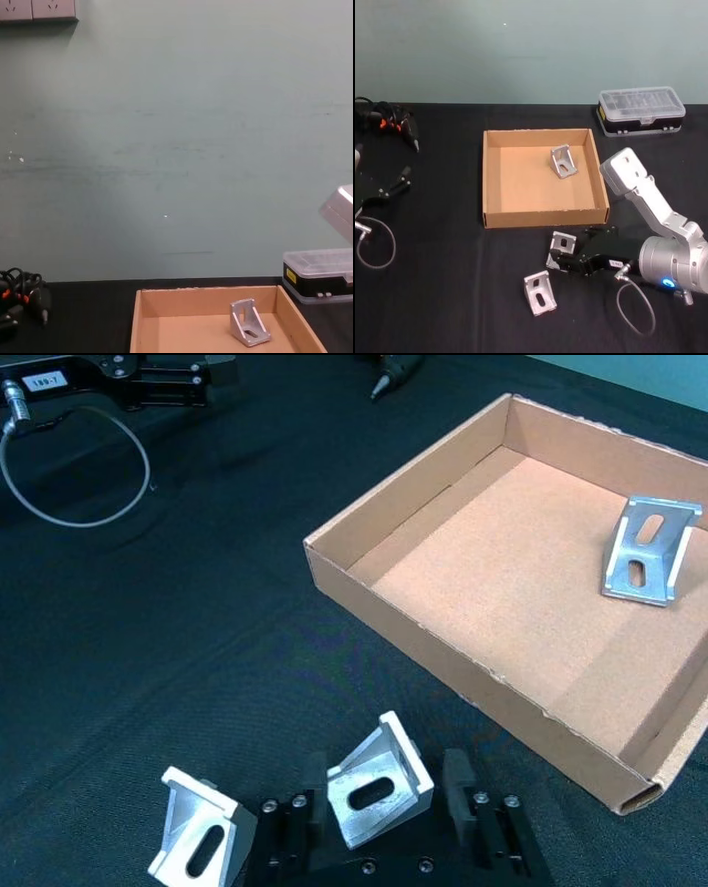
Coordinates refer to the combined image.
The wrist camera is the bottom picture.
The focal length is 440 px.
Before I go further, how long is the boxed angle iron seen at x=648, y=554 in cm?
~5.6 centimetres.
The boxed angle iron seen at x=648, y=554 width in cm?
~3.7 centimetres.
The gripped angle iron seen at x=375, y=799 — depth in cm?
~19.7 centimetres.
